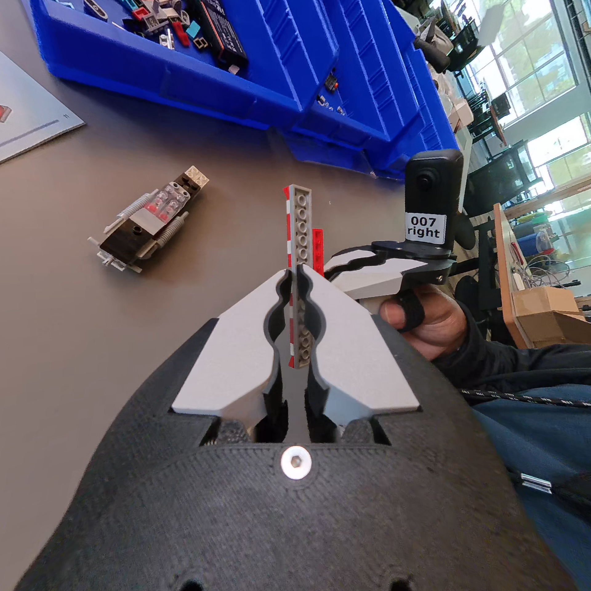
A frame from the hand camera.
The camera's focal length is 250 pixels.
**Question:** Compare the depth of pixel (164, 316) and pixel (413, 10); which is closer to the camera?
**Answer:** pixel (164, 316)

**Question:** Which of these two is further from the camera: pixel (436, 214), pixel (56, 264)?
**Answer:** pixel (436, 214)

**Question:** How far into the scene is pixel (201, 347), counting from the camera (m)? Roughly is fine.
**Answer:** 0.08m

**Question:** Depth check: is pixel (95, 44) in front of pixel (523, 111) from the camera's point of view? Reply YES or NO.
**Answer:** YES

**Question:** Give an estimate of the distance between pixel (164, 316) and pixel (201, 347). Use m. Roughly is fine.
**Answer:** 0.11m

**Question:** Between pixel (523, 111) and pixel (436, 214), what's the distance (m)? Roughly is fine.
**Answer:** 6.94m

